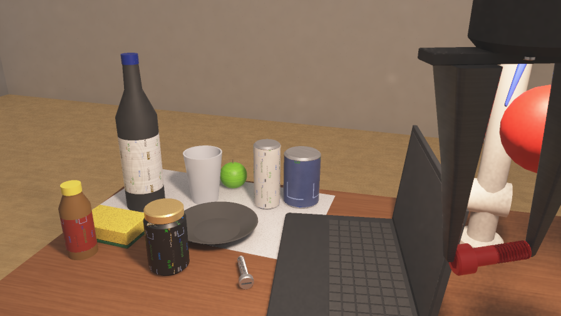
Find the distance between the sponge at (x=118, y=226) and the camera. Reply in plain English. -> Around 29.9 inches.
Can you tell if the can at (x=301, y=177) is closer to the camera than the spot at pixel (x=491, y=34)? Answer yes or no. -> No.
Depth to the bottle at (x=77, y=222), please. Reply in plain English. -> The bottle at (x=77, y=222) sits about 27.4 inches away.
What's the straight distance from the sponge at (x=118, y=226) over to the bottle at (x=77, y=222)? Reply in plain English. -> Roughly 3.0 inches.
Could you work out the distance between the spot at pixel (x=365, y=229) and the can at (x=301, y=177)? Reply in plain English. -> I'd say 6.2 inches.
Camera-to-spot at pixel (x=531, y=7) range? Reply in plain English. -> It's about 7.7 inches away.
